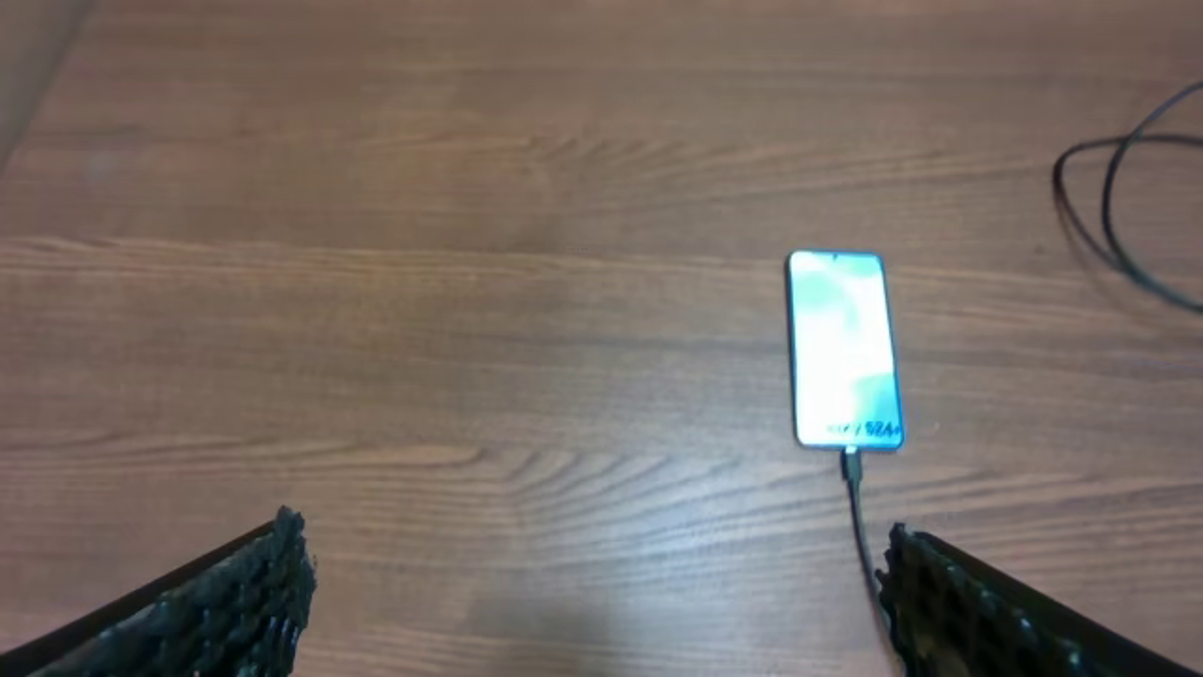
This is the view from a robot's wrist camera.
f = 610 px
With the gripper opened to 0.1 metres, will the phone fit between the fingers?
Yes
